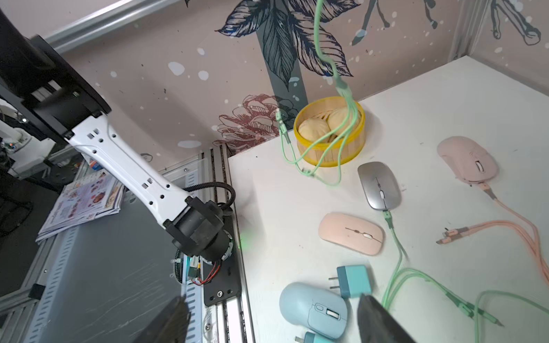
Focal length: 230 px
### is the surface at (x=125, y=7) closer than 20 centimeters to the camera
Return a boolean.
false

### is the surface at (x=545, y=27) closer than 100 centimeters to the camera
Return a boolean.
true

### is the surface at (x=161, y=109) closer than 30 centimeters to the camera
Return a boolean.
false

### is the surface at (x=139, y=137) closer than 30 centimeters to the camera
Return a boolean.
false

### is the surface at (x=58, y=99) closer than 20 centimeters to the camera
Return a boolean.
false

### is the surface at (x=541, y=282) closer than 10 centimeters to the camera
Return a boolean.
false

